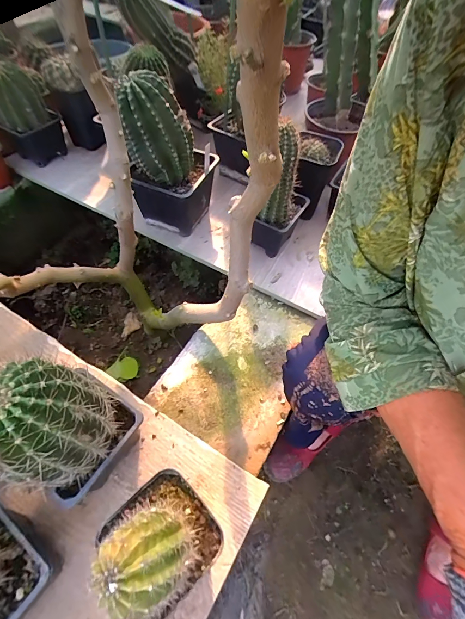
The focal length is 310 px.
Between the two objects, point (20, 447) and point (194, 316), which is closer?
point (20, 447)

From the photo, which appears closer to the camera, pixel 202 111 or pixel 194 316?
pixel 194 316

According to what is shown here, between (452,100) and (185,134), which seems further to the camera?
(185,134)

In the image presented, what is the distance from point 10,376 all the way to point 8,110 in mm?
730

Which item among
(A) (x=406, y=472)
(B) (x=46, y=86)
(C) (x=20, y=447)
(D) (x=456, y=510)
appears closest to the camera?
(D) (x=456, y=510)

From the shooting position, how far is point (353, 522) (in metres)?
0.594

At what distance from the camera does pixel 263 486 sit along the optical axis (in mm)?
397

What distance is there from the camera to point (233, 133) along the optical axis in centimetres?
66.0

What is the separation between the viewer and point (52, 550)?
1.170ft

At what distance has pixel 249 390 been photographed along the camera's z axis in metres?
0.476

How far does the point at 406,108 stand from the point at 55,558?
1.721 feet

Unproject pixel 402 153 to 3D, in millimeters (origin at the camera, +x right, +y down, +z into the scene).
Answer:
(98, -90, 178)

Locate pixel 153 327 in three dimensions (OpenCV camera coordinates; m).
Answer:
(-0.178, 0.040, 0.697)

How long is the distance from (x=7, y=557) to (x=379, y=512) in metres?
0.618

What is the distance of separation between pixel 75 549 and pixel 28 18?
1707mm

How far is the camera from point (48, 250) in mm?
880

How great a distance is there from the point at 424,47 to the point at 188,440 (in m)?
0.437

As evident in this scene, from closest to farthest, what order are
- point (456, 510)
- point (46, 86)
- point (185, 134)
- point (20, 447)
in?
point (456, 510) → point (20, 447) → point (185, 134) → point (46, 86)

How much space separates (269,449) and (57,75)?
0.845 meters

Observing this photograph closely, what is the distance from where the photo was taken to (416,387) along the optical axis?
0.732 ft

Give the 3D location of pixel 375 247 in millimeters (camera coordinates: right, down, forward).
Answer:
(104, -45, 225)

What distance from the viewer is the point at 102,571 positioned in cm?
21.5

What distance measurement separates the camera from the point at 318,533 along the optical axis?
22.76 inches
